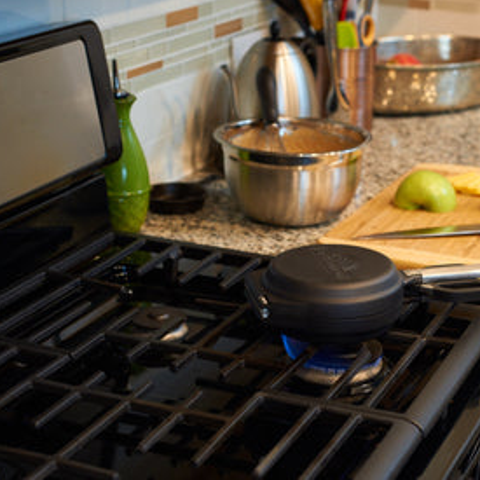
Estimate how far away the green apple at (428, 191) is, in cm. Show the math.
Endpoints: (394, 193), (456, 200)
Actual size ≈ 9.9 cm
Apparent size = sqrt((456 - 394)^2 + (200 - 193)^2) = 62 px
Focal length ≈ 990 px
Depth = focal length * actual size / apparent size = 990 * 9.9 / 62 = 158.1 cm
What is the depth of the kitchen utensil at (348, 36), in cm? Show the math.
Endpoints: (347, 20), (347, 49)
Actual size ≈ 5.3 cm
Apparent size = 49 - 20 = 29 px
Depth = focal length * actual size / apparent size = 990 * 5.3 / 29 = 180.9 cm
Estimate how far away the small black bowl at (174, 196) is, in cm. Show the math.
Endpoints: (149, 197), (206, 197)
Actual size ≈ 9.0 cm
Apparent size = 206 - 149 = 57 px
Depth = focal length * actual size / apparent size = 990 * 9.0 / 57 = 156.3 cm
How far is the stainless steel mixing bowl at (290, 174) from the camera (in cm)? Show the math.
Endpoints: (213, 137), (367, 137)
Actual size ≈ 22.5 cm
Apparent size = 367 - 213 = 154 px
Depth = focal length * actual size / apparent size = 990 * 22.5 / 154 = 144.6 cm
